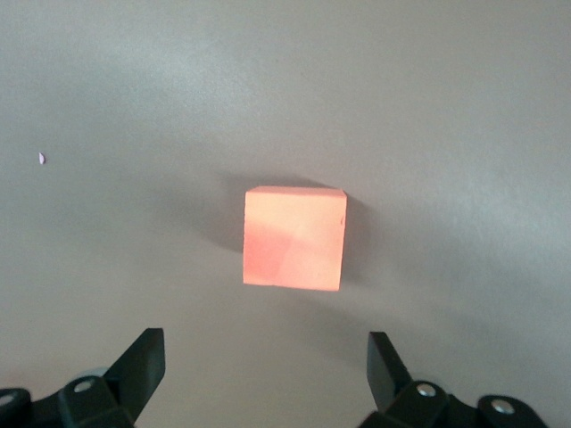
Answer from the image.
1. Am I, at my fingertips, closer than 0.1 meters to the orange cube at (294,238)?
yes
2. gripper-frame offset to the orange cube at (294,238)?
right 0.014 meters, then up 0.045 meters, then forward 0.054 meters
